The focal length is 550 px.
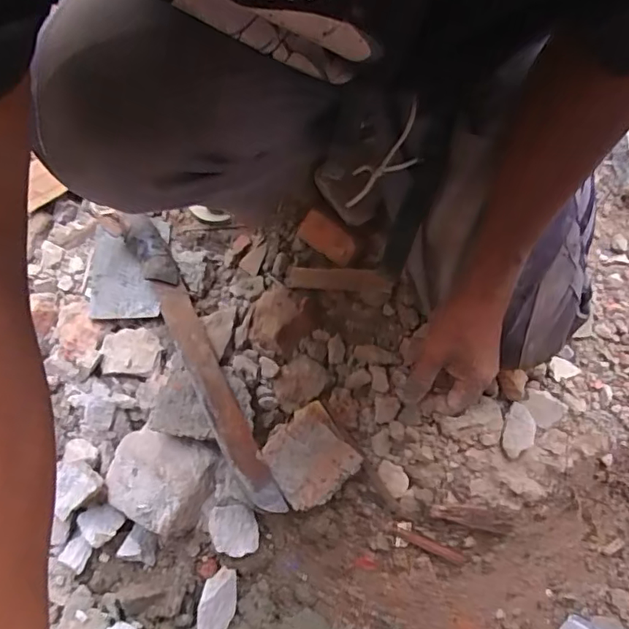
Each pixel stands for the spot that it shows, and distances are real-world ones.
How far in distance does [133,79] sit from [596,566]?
2.271 feet

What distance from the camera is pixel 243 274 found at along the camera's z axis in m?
0.674

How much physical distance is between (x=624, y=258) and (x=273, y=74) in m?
0.518

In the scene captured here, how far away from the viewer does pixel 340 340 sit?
64.6 centimetres

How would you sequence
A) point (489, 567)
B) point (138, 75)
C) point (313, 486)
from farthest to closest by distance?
point (489, 567) > point (313, 486) > point (138, 75)

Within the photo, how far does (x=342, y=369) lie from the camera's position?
2.123ft

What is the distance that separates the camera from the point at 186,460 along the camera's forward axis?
57.5 cm

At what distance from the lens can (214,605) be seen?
564mm

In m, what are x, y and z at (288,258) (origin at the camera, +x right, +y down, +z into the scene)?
(-0.031, -0.067, 0.664)

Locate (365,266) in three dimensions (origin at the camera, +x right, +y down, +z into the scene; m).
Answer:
(0.062, -0.059, 0.663)

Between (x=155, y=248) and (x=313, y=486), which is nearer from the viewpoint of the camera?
(x=313, y=486)

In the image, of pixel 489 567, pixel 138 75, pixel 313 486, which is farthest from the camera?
pixel 489 567

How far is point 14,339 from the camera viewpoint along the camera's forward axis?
0.836 ft

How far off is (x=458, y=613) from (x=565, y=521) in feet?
0.538

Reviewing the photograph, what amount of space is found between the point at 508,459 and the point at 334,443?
20.7 cm

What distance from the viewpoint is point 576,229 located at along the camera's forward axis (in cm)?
50.5

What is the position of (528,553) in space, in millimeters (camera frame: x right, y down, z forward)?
(251, 279, 641)

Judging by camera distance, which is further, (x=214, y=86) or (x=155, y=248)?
(x=155, y=248)

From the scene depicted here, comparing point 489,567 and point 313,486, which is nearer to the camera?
point 313,486

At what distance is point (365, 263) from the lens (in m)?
0.663

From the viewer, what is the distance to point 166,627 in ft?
1.889

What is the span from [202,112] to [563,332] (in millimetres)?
405

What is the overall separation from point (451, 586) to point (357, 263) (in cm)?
39.2
